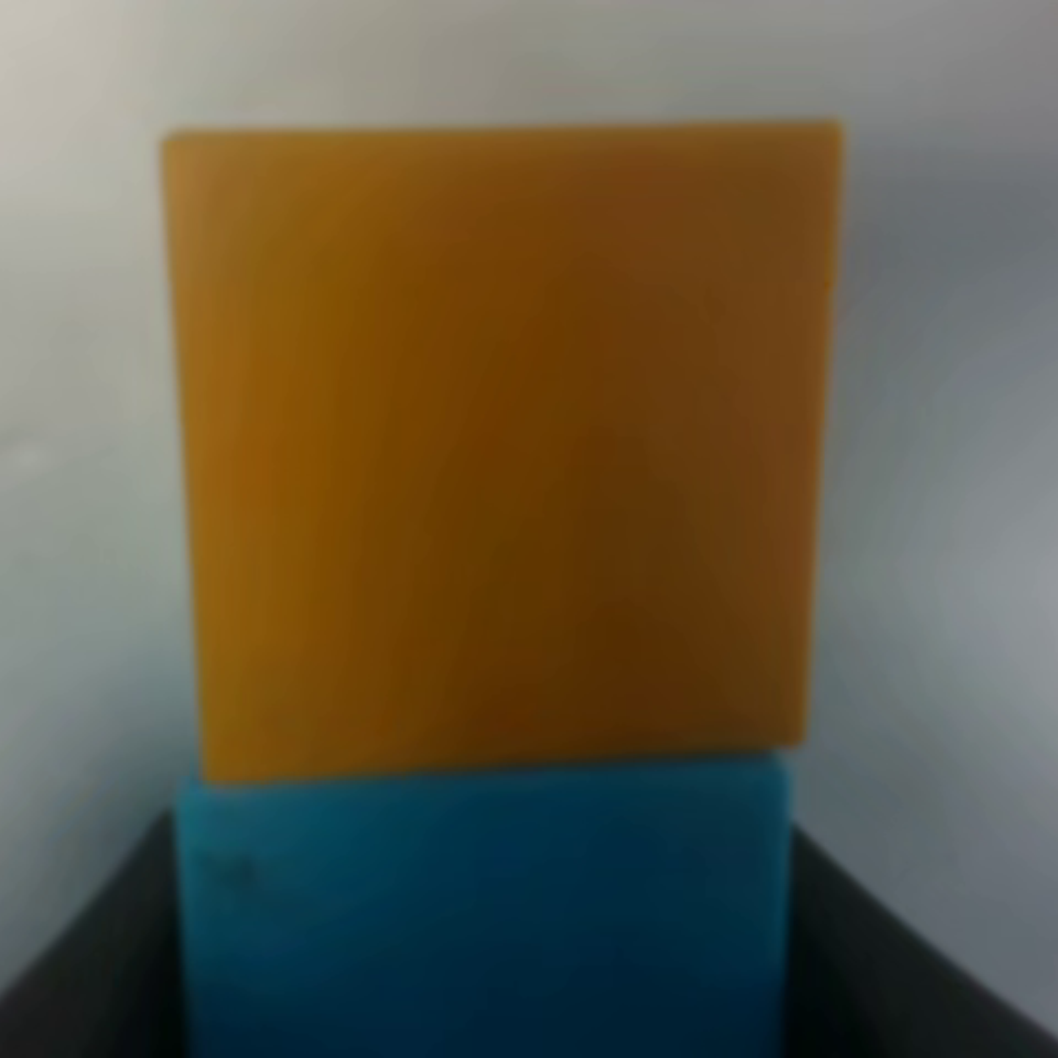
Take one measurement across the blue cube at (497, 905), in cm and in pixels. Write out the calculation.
Actual size ≈ 4.2 cm
Edges: (179, 905), (787, 905)
Apparent size = 787 − 179 = 608 px
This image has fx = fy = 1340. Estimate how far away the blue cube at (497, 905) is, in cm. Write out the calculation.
Distance from the camera = focal length × actual size / apparent size = 1340 × 4.2 / 608 = 9.3 cm
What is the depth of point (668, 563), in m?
0.087
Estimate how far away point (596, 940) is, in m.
0.093
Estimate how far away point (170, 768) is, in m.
0.126
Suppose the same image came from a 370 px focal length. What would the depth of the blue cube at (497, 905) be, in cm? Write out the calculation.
Distance from the camera = focal length × actual size / apparent size = 370 × 4.2 / 608 = 2.6 cm
